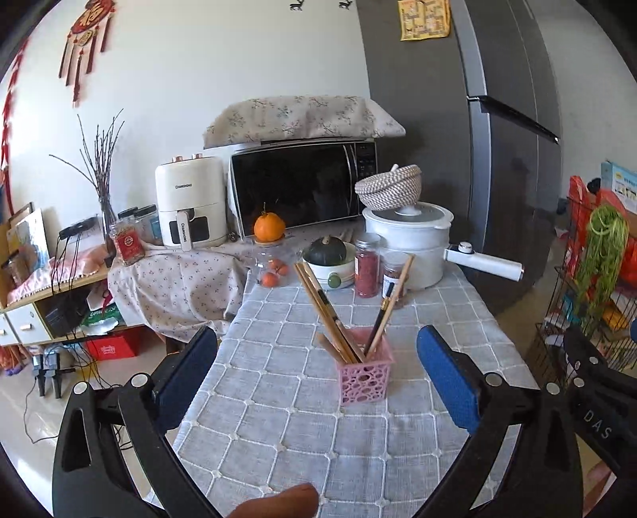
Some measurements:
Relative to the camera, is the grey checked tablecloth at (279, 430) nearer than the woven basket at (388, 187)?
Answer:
yes
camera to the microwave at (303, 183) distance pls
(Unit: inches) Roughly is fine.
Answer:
27 in
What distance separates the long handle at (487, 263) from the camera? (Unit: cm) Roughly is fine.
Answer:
47 cm
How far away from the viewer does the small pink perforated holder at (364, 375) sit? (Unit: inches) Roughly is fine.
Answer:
12 in
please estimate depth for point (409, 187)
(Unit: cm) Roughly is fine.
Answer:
53 cm
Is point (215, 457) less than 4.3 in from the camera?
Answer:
no
